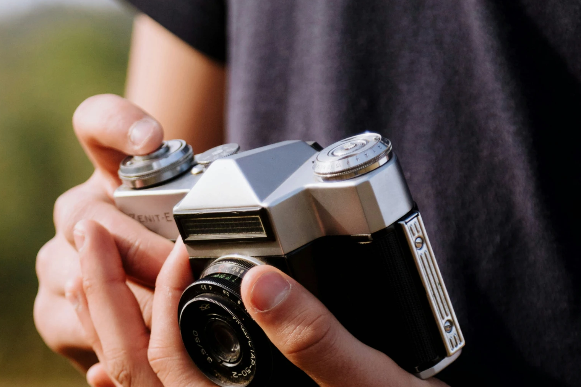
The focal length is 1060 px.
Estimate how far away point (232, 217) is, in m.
0.373
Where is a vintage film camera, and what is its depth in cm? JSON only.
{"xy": [299, 237], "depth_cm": 37.1}
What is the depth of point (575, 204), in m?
0.389
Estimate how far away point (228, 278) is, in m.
0.368
